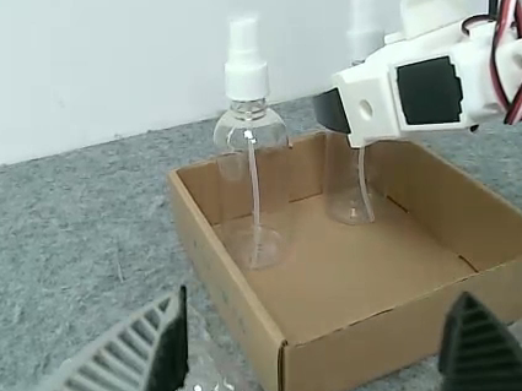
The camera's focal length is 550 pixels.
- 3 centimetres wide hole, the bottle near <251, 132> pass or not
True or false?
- false
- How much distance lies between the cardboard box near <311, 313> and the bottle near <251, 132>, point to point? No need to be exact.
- 11 centimetres
